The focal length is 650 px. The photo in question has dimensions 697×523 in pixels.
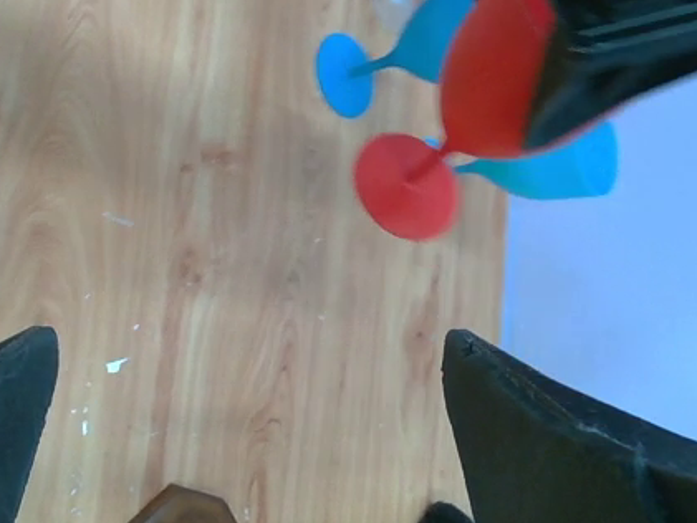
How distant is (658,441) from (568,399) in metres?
0.017

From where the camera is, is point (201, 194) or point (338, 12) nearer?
point (201, 194)

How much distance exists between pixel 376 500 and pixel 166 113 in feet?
1.255

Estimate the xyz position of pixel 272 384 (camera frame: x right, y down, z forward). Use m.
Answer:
(-0.060, 0.096, 0.499)

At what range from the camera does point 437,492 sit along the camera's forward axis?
2.152 ft

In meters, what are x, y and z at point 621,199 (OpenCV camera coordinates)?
(0.285, -0.065, 0.711)

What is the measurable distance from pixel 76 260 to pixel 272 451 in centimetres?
21.5

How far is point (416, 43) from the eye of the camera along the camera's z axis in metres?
0.495

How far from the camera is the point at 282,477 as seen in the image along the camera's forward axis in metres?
0.502

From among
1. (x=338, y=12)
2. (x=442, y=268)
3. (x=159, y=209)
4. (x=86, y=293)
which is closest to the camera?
(x=86, y=293)

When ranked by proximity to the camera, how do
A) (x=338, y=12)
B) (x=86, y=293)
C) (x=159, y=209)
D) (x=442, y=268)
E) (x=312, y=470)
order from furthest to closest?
(x=442, y=268)
(x=338, y=12)
(x=312, y=470)
(x=159, y=209)
(x=86, y=293)

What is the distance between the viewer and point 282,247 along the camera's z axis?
0.513 m

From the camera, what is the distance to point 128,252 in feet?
1.347

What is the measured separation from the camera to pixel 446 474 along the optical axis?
0.669 m

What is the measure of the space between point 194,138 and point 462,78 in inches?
9.73

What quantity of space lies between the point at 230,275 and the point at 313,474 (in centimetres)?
18.3

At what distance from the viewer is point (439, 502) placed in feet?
2.144

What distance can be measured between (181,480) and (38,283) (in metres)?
0.169

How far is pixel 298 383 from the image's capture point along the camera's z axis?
521 mm

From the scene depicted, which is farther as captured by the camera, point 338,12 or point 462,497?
point 462,497

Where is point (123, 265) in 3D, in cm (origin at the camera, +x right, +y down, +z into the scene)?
(-14.7, 0.3, 40.7)

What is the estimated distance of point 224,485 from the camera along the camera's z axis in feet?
1.508

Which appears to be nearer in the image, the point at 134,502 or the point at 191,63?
the point at 134,502
